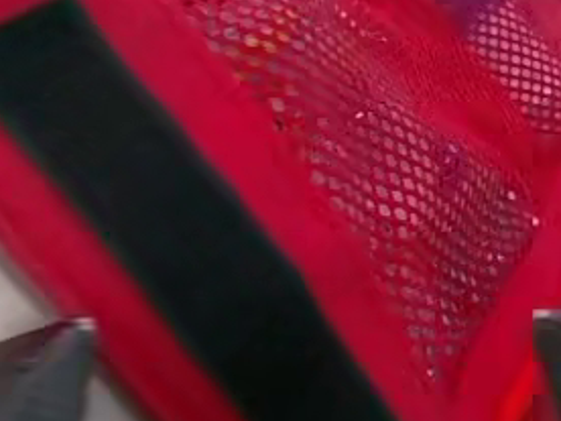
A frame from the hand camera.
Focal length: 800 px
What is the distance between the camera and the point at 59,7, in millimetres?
122 mm
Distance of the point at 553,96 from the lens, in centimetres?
24.1 cm
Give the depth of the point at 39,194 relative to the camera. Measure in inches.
4.2 in
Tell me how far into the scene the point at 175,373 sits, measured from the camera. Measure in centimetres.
10.8 cm
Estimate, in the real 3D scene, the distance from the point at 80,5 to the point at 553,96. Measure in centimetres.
16.0 cm
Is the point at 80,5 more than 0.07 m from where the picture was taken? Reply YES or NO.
YES
